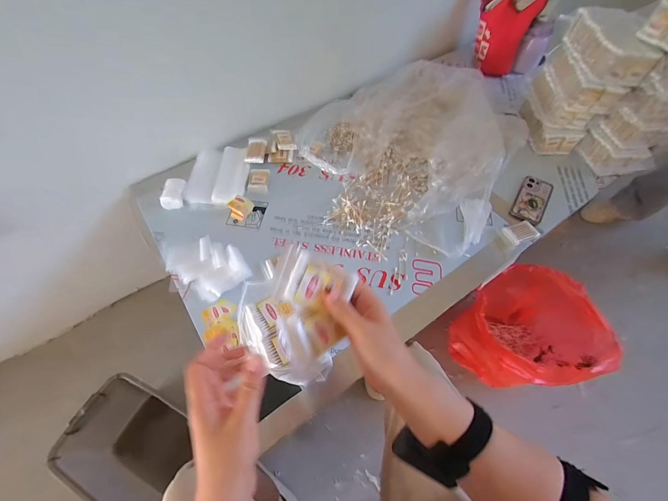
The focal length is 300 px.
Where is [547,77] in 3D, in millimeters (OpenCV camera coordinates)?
(617, -499, 856)

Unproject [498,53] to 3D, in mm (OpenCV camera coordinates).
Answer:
(599, -715, 1079)

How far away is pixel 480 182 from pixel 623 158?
1.371 feet

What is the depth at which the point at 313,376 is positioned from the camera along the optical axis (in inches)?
22.89

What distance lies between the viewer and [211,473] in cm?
24.8

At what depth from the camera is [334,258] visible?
0.726 m

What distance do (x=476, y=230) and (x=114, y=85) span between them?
3.220 feet

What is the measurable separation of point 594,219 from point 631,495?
103.4 centimetres

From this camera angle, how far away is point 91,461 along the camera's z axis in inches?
32.95

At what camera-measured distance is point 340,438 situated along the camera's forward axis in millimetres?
910

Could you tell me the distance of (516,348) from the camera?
106.0 cm

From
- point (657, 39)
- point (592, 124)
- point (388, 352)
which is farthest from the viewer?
point (592, 124)

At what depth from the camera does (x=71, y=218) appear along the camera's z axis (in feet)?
2.854

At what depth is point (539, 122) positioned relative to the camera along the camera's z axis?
887 millimetres

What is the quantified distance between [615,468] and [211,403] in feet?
4.589

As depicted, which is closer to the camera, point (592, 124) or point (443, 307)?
point (443, 307)

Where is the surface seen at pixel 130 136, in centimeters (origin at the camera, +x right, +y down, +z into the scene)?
(-56.0, -31.5, 81.8)

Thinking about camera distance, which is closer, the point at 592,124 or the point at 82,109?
the point at 82,109

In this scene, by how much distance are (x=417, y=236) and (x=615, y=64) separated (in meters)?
0.574

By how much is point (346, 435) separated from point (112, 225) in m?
0.986

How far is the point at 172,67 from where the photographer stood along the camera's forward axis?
782 mm

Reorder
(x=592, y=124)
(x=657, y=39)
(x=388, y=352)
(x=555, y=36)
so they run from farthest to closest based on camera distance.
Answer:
(x=555, y=36) → (x=592, y=124) → (x=657, y=39) → (x=388, y=352)

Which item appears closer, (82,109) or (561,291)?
(82,109)
